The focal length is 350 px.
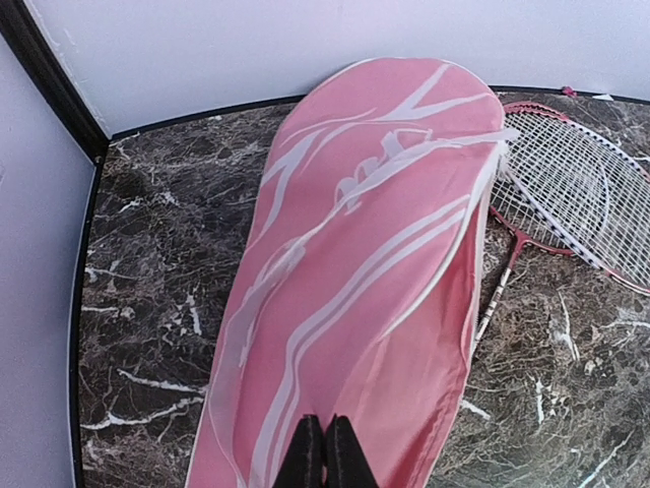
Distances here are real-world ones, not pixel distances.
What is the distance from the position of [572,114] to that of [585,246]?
23.8 centimetres

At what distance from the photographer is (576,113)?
40.4 centimetres

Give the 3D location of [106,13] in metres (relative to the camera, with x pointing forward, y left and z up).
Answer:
(0.275, 0.230, 0.253)

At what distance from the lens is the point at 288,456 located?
0.07 metres

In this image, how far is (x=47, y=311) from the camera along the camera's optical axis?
0.29m

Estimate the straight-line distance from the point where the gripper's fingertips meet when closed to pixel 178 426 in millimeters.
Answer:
221

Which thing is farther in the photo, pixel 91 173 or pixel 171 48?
pixel 91 173

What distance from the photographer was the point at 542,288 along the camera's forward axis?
0.956 feet

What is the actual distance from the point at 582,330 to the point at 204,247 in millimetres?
384

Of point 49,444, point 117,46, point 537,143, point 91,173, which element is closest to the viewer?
point 49,444

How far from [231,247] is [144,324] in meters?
0.11

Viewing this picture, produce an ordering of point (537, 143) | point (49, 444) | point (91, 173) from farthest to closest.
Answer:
point (91, 173)
point (537, 143)
point (49, 444)

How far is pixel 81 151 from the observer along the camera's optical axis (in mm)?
398

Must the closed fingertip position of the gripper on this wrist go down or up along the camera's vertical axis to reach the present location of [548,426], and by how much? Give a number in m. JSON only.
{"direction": "down", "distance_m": 0.107}

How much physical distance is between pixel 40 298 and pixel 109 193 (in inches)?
5.76

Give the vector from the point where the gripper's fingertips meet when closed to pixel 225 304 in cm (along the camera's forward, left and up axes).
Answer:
(20.5, 8.2, 0.2)

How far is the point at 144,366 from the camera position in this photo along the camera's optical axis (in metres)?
0.27

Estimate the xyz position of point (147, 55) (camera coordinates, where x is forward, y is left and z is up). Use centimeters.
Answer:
(33.9, 20.0, 22.5)

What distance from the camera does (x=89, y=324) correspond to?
29.1cm

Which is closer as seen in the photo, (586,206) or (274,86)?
(586,206)

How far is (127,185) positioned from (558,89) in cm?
66.3

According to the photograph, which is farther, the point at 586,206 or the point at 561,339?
the point at 586,206

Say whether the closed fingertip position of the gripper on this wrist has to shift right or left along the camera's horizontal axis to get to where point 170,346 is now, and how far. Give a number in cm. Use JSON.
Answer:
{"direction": "left", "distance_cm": 13.2}

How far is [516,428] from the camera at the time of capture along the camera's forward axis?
0.24 m

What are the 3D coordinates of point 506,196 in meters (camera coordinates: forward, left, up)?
(0.336, -0.205, 0.052)

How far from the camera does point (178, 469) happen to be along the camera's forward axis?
234 millimetres

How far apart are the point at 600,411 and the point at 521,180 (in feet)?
0.86
